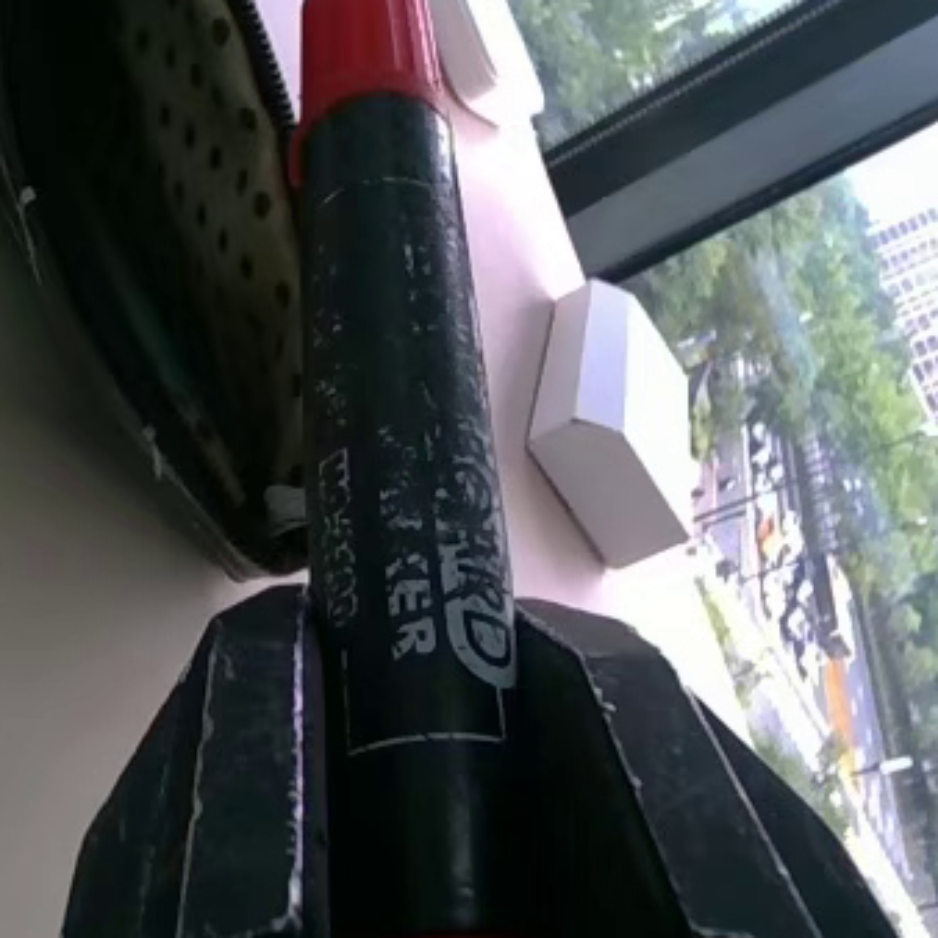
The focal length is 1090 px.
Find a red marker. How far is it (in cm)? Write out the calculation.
Pixel: (398, 495)
Edge pixels: (308, 513), (501, 495)
Apparent size = sqrt((501 - 308)**2 + (513 - 495)**2) = 194 px
Real size ~ 1.7 cm
Depth = focal length * real size / apparent size = 1090 * 1.7 / 194 = 9.6 cm
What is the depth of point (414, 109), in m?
0.116
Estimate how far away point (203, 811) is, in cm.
6.2
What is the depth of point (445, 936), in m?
0.073
